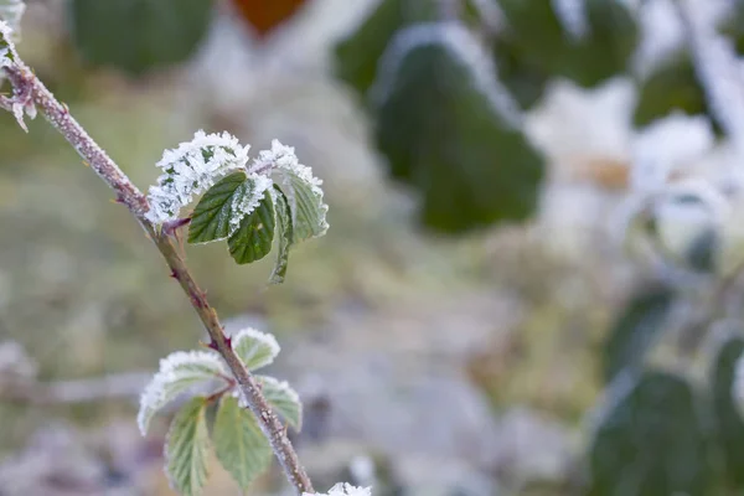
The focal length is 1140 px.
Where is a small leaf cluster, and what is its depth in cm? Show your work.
Pixel: (239, 197)
Edge pixels: (161, 175), (327, 225)
Span in the image = √((327 − 161)² + (225 − 175)²) = 173 px
Actual span ≈ 4.3 cm
Distance from the camera = focal length × actual span / span in the image = 1140 × 4.3 / 173 = 28.3 cm
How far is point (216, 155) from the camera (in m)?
0.283
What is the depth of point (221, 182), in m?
0.283
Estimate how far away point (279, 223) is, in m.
0.290
